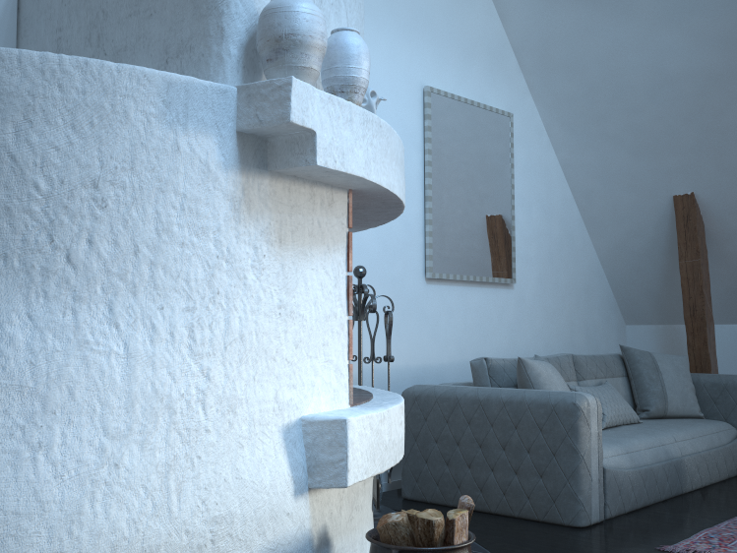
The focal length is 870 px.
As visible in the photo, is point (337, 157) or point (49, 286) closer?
point (49, 286)

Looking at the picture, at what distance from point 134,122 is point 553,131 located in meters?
4.71

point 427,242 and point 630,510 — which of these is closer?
point 630,510

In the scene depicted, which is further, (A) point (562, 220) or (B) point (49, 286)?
(A) point (562, 220)

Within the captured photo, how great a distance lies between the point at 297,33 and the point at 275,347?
886 mm

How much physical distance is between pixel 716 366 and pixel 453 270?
88.7 inches

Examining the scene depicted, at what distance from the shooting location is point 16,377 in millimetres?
1969

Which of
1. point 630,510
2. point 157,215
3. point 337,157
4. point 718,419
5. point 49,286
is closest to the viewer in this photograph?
point 49,286

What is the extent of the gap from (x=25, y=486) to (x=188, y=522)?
0.43m

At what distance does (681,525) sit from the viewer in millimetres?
4100

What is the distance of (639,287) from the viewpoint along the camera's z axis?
22.9ft

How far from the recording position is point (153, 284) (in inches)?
87.8

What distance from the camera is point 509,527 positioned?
13.3ft

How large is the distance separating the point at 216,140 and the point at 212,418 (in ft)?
2.48

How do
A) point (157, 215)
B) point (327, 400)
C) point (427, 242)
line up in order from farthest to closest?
point (427, 242) → point (327, 400) → point (157, 215)

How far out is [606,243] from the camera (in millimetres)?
6865

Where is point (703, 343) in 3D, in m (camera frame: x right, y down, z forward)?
(2.37, 0.48, 6.26)

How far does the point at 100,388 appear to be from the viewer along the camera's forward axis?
6.81ft

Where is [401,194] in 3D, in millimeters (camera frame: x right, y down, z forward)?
(119, -294, 3127)

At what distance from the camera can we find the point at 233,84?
247 cm

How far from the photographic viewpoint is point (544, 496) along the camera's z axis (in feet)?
13.5

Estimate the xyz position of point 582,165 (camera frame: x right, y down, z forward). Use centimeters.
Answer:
(158, -82, 652)

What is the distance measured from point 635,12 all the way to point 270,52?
151 inches
